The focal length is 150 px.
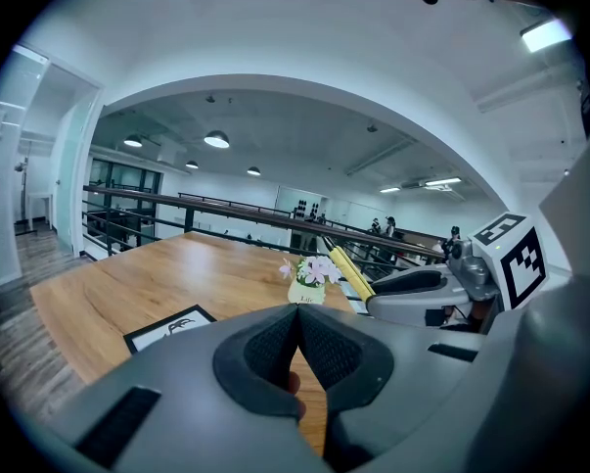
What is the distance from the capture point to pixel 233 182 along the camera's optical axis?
5395 millimetres

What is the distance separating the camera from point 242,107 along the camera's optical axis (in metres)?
2.715

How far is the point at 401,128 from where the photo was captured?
112.5 cm

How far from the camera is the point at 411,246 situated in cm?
123.0

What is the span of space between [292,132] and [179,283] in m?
4.517

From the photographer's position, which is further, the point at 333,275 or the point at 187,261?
the point at 187,261

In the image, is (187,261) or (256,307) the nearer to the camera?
(256,307)

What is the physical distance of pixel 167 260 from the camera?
0.508 m

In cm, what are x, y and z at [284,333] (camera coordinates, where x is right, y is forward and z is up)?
(-0.7, 8.7, -6.4)

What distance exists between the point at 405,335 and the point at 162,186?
24.396 feet

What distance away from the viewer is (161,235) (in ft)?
13.908

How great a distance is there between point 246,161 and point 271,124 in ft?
6.667

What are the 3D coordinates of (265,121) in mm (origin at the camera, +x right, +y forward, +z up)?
(-782, 3282, 3040)

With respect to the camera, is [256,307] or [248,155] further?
[248,155]

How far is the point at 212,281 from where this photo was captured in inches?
19.01

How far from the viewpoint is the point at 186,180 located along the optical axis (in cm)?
520.8

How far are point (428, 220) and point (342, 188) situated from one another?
3.567 metres

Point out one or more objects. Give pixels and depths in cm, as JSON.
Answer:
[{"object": "knife", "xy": [347, 270], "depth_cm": 15.8}]
